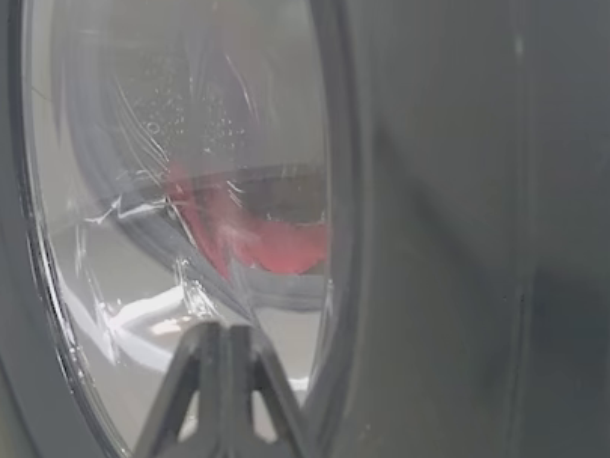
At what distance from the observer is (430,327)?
0.427 feet

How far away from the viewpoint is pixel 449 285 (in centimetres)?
12.5

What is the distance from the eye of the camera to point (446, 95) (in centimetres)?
11.9

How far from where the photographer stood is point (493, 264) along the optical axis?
11.8cm

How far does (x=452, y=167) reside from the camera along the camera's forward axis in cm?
12.1
